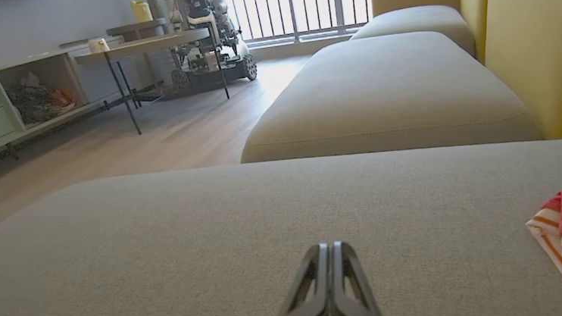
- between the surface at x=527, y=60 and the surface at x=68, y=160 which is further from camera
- The surface at x=68, y=160 is the farther one.
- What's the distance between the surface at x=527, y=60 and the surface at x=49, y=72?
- Close to 2691 millimetres.
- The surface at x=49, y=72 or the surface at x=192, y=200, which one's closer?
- The surface at x=192, y=200, I think.
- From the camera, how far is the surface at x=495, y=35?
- I'd estimate 1223 millimetres.
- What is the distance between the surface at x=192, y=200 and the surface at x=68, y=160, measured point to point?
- The distance is about 1962 millimetres.
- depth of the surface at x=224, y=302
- 265 millimetres.
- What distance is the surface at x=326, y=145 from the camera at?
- Estimated at 697 millimetres.
